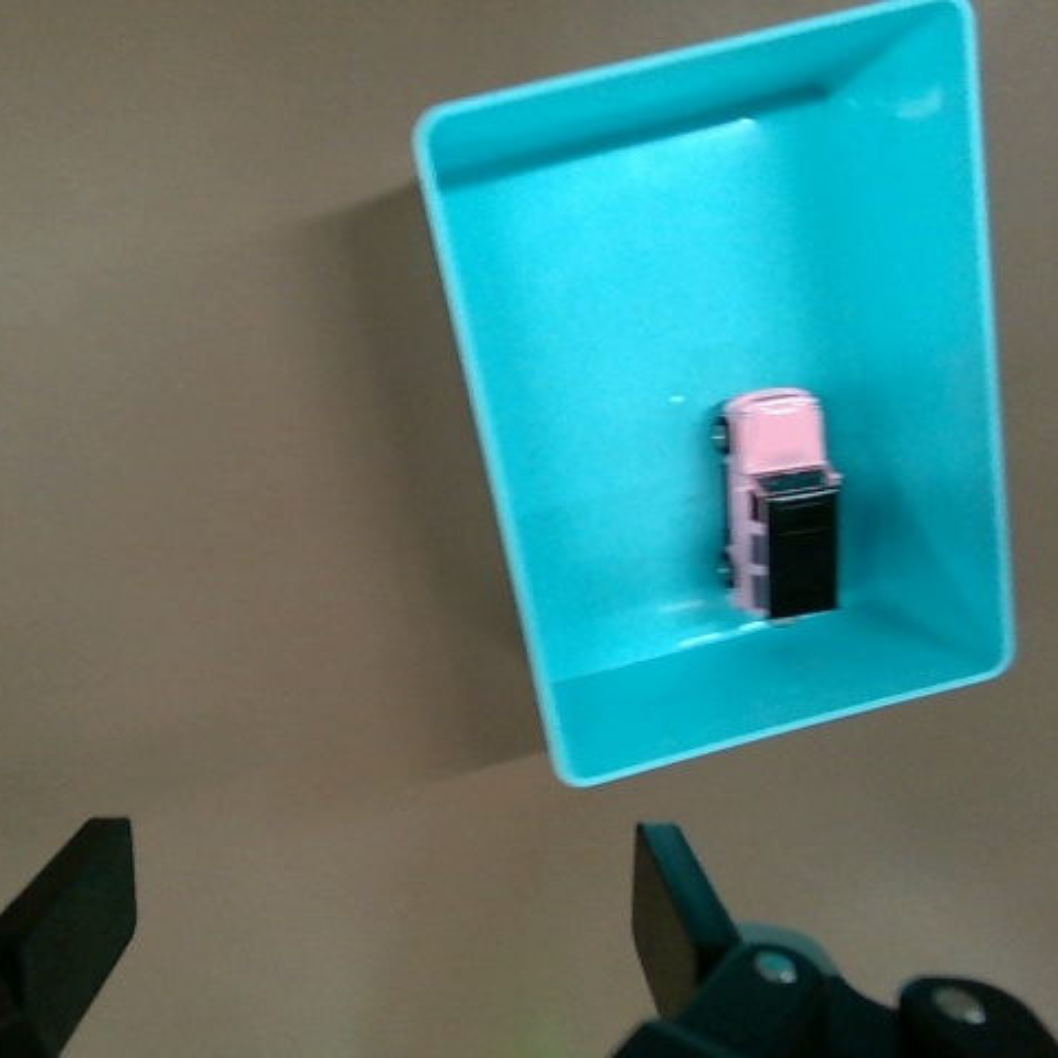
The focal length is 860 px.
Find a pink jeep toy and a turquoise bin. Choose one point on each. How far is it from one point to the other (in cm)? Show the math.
Pink jeep toy: pixel (779, 563), depth ≈ 47.2 cm
Turquoise bin: pixel (675, 232), depth ≈ 46.4 cm
Offset across the image ≈ 19.0 cm
Depth offset = 47.2 − 46.4 = 0.8 cm
Distance = √(offset across the image² + depth offset²) = √(19.0² + 0.8²) = 19.0 cm
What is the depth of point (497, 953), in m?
0.570
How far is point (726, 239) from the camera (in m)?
0.467
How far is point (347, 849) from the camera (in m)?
0.540
